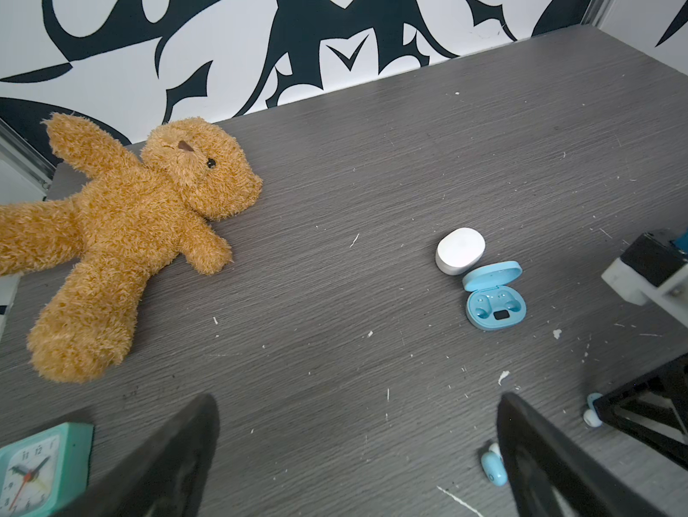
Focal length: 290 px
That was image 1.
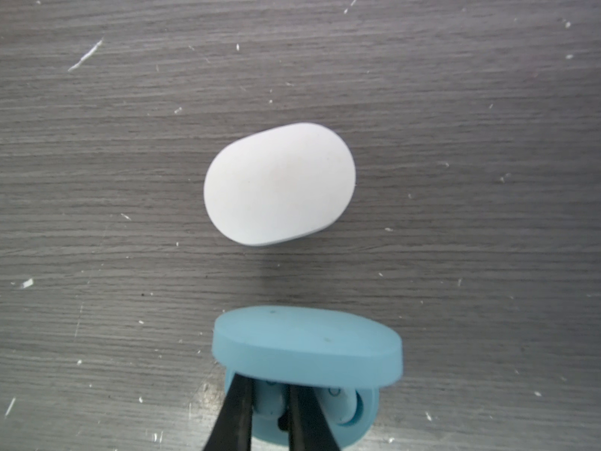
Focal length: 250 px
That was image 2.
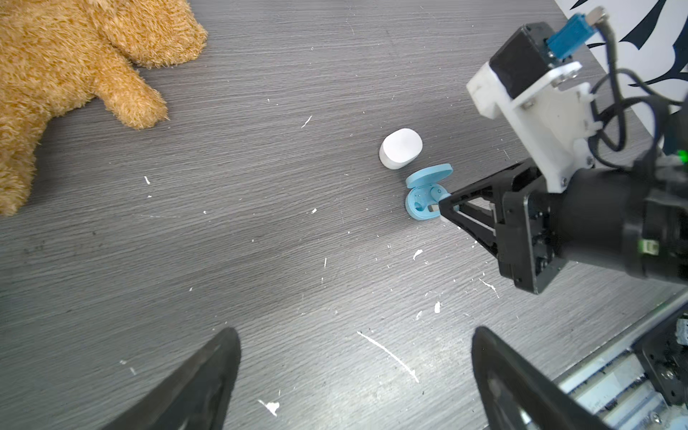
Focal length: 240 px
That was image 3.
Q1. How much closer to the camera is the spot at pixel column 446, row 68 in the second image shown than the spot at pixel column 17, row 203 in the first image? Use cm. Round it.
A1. 16 cm.

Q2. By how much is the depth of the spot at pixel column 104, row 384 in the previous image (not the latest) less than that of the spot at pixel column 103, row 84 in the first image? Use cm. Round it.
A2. 37 cm.

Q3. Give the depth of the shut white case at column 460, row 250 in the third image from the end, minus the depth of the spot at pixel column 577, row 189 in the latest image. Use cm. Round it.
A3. 18 cm.

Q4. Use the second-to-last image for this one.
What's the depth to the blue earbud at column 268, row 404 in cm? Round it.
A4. 8 cm.

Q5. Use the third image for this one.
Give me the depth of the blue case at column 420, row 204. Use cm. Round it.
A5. 30 cm.

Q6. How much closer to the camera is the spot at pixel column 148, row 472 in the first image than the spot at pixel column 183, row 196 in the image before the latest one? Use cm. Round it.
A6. 5 cm.

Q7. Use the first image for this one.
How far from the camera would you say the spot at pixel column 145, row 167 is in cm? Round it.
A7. 36 cm.

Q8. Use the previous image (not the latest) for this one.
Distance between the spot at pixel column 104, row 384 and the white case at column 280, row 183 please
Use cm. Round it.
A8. 12 cm.

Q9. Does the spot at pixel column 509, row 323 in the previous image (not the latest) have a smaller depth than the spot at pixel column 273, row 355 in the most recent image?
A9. Yes.

